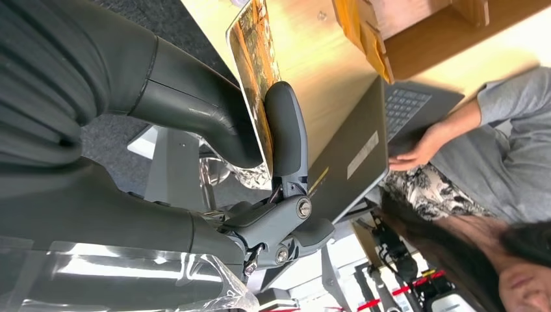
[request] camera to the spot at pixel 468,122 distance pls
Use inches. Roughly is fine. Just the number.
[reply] 21
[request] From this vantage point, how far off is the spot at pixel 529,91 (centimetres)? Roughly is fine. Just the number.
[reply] 50
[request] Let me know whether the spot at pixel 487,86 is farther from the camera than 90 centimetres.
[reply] no
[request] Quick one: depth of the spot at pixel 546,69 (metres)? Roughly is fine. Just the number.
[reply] 0.49
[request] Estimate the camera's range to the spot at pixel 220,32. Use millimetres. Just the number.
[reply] 341
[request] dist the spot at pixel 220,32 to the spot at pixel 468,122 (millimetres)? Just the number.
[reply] 481
